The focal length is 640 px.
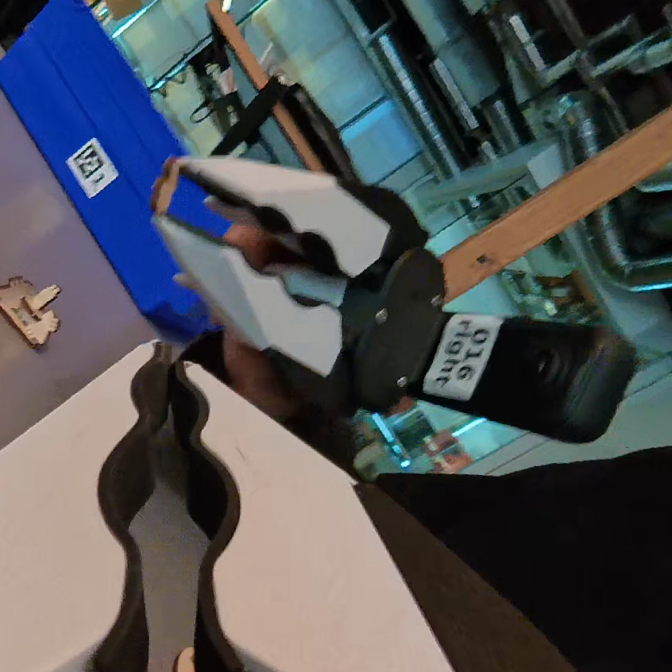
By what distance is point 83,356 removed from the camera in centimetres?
33.1

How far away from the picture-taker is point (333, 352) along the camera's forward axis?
27.0cm

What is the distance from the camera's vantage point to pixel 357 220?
0.264 metres

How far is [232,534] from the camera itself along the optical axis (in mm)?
85

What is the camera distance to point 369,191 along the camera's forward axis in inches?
10.44

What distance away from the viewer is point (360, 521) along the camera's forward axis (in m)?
0.089

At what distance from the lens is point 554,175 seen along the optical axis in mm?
4554

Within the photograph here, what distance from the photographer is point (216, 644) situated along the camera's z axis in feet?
0.223
